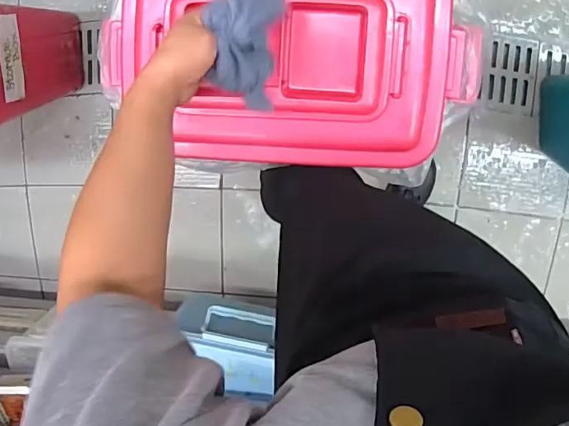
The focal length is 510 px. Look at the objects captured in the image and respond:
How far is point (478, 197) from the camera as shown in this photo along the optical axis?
4.029ft

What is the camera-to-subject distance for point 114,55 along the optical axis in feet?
2.249

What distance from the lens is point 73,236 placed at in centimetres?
36.8

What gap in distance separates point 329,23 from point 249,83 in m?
0.197

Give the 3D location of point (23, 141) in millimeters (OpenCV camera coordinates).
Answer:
(-743, -229, 1304)

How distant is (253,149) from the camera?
0.726m

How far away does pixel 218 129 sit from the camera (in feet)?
2.247

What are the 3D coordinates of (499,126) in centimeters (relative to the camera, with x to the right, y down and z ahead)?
(52.8, -23.1, 117.2)

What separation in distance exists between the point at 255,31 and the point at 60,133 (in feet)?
3.239

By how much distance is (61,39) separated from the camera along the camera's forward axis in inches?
46.19

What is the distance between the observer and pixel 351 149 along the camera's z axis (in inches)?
26.67

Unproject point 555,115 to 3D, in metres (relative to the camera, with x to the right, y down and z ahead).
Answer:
(0.628, -0.251, 1.060)

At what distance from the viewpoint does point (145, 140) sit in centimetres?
41.6

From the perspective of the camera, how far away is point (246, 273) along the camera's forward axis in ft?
4.419

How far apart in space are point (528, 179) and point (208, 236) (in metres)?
0.859
